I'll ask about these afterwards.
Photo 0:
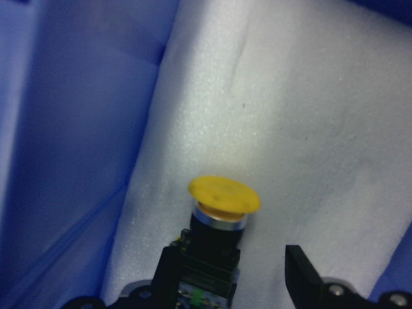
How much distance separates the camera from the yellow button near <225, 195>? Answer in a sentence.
It's roughly 158 mm from the lens.
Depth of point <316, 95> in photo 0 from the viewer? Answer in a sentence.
Its depth is about 166 mm.
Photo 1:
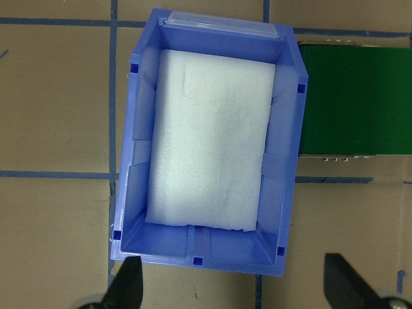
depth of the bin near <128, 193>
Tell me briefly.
About 347 mm.
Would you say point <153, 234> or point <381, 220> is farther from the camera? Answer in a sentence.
Point <381, 220> is deeper.
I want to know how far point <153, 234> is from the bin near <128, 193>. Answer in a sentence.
It comes to 89 mm.
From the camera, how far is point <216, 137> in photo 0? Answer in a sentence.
It's 171 mm away.
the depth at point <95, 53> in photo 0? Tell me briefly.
Maybe 91 mm.
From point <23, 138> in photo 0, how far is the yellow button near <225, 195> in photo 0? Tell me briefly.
About 105 mm.
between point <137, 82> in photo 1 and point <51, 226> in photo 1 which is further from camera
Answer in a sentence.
I think point <51, 226> in photo 1.
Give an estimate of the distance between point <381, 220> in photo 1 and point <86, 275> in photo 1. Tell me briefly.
About 489 mm, straight-line.
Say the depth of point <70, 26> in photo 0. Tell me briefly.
73 mm.
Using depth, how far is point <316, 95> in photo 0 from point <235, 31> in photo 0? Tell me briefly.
roughly 56 mm
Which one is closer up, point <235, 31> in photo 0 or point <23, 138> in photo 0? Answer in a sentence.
Point <23, 138> in photo 0 is closer to the camera.
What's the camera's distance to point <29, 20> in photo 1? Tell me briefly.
About 460 mm from the camera.
